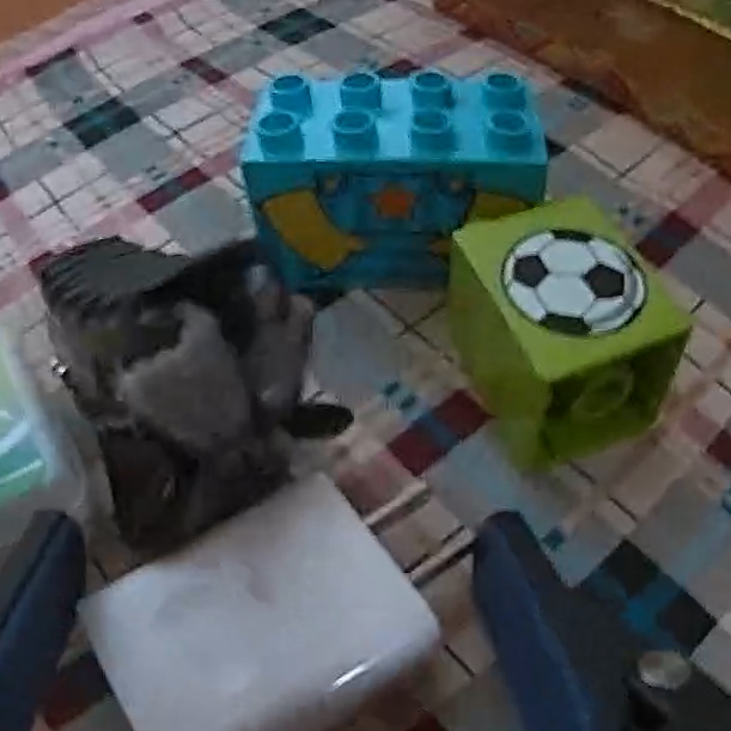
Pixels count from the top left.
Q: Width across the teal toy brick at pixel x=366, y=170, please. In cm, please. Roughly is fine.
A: ~6 cm
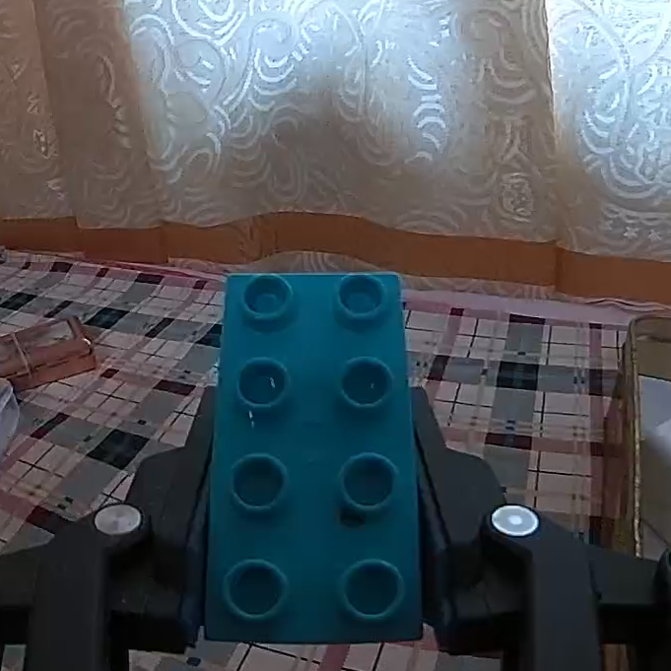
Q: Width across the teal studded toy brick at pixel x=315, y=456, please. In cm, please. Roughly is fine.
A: ~3 cm
